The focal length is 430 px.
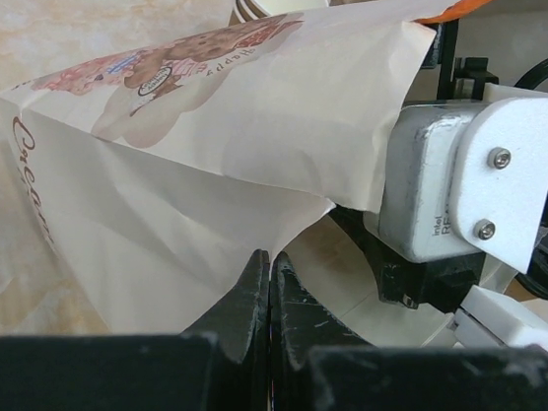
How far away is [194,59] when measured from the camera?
17.8cm

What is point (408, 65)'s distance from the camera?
0.391 ft

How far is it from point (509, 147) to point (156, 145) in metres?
0.122

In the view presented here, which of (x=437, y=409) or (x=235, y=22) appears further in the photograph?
(x=235, y=22)

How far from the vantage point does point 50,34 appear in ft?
1.337

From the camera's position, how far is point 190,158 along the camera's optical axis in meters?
0.157

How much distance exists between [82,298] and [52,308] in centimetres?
2.0

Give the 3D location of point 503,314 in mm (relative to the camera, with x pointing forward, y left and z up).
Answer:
(110, -60, -28)

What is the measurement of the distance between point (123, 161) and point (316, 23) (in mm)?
96

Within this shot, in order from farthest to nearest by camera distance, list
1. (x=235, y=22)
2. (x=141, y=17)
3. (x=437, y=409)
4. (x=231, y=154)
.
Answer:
(x=141, y=17), (x=235, y=22), (x=231, y=154), (x=437, y=409)

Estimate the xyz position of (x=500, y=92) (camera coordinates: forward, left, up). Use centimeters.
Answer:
(14.7, -7.8, 3.9)

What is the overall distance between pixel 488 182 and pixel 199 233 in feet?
0.348

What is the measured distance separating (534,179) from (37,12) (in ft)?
1.519

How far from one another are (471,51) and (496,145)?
3.74 inches

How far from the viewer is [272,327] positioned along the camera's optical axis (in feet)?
0.275

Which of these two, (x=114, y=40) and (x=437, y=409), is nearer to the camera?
(x=437, y=409)

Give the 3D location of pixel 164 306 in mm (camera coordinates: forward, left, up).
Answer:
(196, 51, -47)

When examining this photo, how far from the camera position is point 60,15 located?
424 mm

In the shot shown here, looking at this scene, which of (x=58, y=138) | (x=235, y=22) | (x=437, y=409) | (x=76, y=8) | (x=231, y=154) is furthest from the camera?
(x=76, y=8)

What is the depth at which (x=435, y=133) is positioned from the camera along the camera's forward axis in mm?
107

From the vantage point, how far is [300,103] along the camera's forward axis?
0.437 ft

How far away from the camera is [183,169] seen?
0.538 feet

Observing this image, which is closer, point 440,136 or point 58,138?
point 440,136
